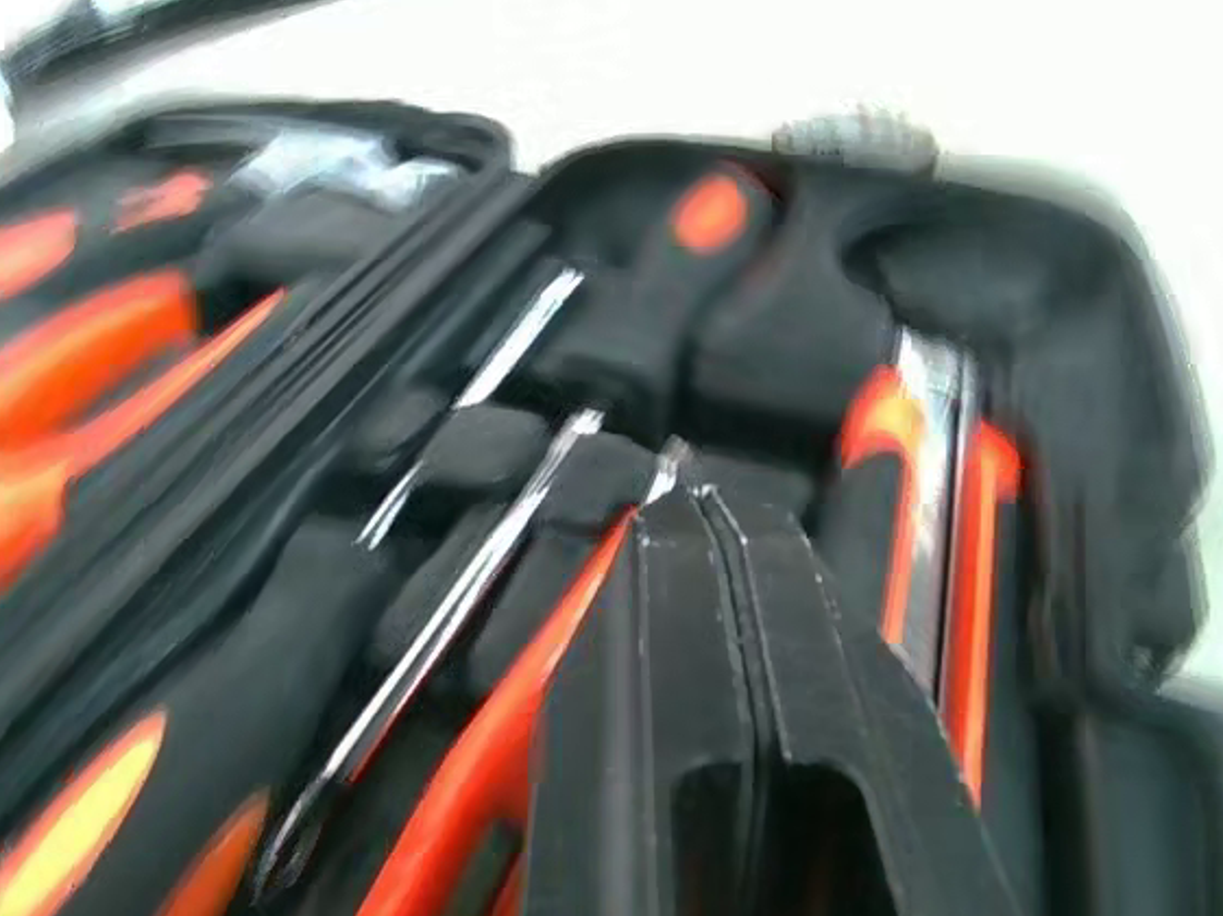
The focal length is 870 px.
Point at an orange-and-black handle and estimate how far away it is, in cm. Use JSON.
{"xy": [116, 877], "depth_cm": 10.5}
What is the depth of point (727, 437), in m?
0.15
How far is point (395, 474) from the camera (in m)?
0.16
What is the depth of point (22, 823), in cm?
11.0
